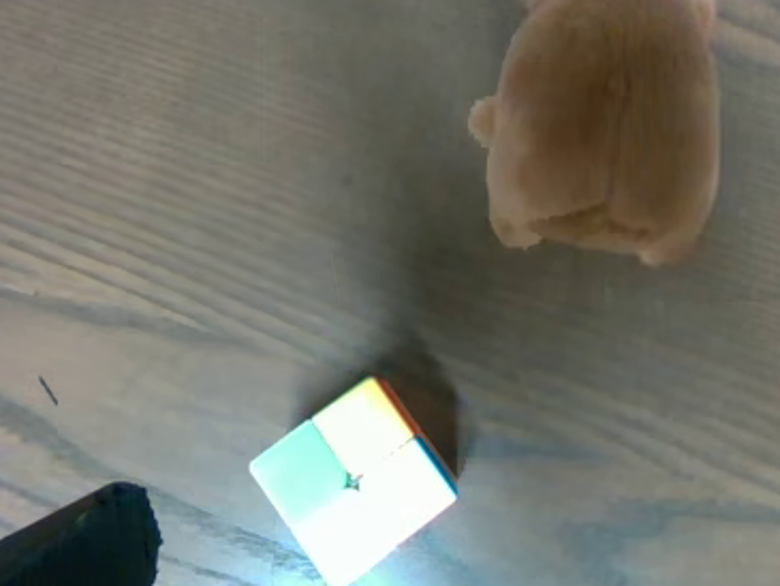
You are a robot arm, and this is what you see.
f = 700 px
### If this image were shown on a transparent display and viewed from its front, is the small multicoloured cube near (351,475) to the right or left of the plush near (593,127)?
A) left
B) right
A

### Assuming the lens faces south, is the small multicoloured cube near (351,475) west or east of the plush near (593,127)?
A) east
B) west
A

